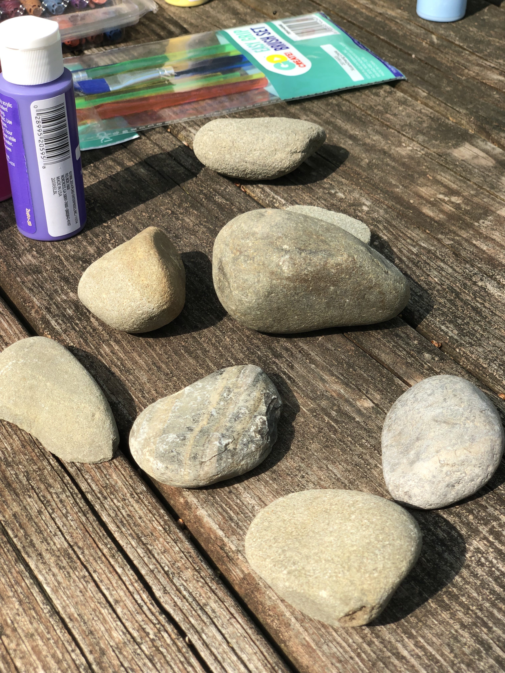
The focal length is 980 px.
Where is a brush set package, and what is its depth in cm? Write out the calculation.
Pixel: (215, 75)
Edges: (75, 99), (396, 69)
Apparent size = sqrt((396 - 75)**2 + (99 - 69)**2) = 322 px
Physical size ~ 18.3 cm
Depth = focal length * physical size / apparent size = 980 * 18.3 / 322 = 55.7 cm
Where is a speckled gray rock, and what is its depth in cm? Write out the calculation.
Pixel: (302, 274)
Edges: (212, 258), (409, 295)
Apparent size = sqrt((409 - 212)**2 + (295 - 258)**2) = 200 px
Physical size ~ 8.2 cm
Depth = focal length * physical size / apparent size = 980 * 8.2 / 200 = 40.2 cm
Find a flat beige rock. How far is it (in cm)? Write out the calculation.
Pixel: (334, 552)
Edges: (245, 544), (416, 559)
Apparent size = sqrt((416 - 245)**2 + (559 - 544)**2) = 172 px
Physical size ~ 5.8 cm
Depth = focal length * physical size / apparent size = 980 * 5.8 / 172 = 33.0 cm
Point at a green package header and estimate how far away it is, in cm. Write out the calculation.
Pixel: (308, 56)
Edges: (218, 33), (404, 77)
Apparent size = sqrt((404 - 218)**2 + (77 - 33)**2) = 191 px
Physical size ~ 11.2 cm
Depth = focal length * physical size / apparent size = 980 * 11.2 / 191 = 57.5 cm
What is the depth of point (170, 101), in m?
0.541
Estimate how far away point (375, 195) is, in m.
0.489
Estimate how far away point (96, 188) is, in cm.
48.7
